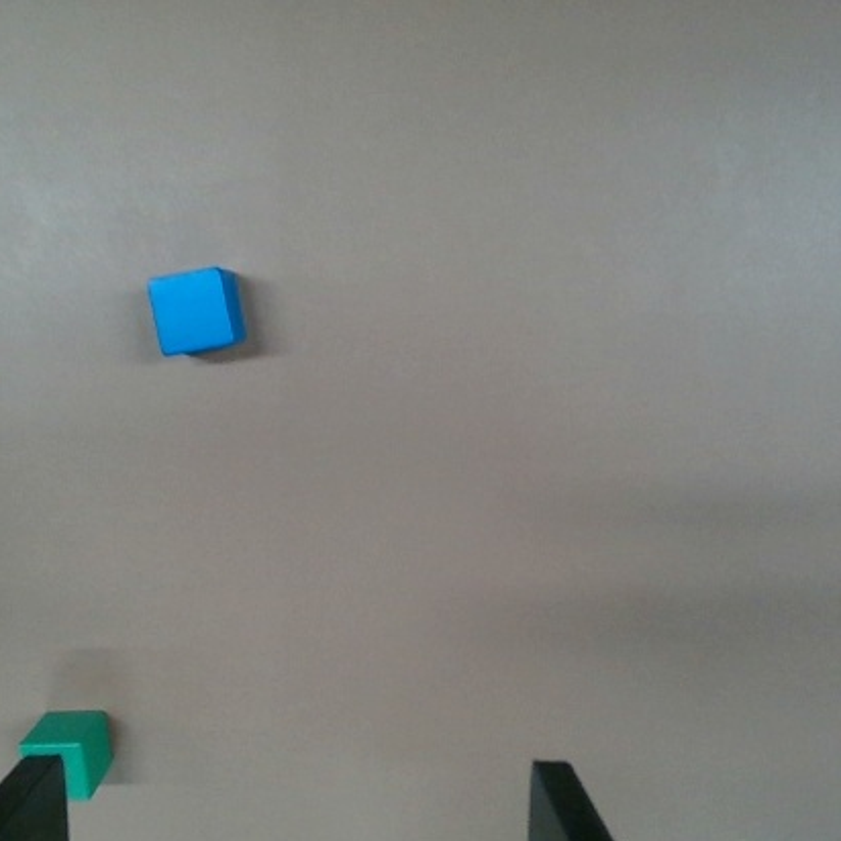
For a two-finger grasp, how wide is the blue block near column 196, row 305 (inches)?
About 2.2 inches.
Say the depth of the blue block near column 196, row 305. Use inches.
About 19.9 inches.
